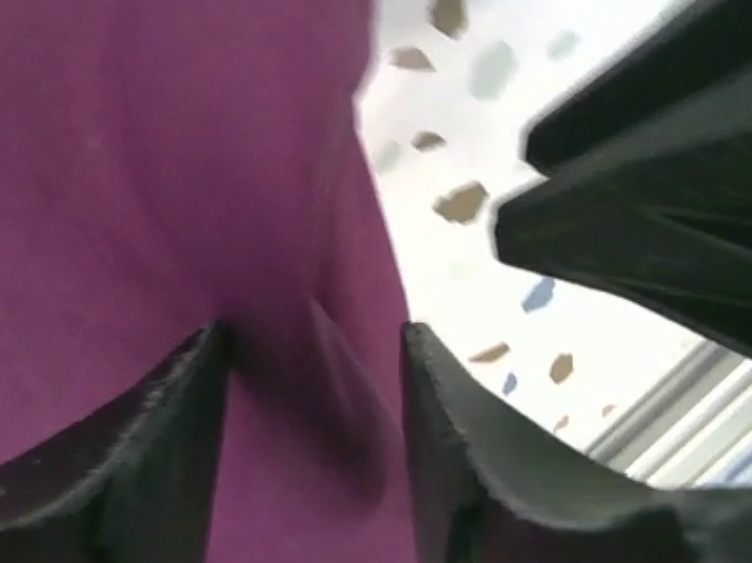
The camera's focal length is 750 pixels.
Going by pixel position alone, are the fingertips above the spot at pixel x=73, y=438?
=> yes
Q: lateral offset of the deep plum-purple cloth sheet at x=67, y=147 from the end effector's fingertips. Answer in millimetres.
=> left by 48 mm
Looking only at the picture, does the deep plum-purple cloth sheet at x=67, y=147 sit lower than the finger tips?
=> no
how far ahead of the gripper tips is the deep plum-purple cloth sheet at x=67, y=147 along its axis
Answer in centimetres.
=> roughly 2.4 cm
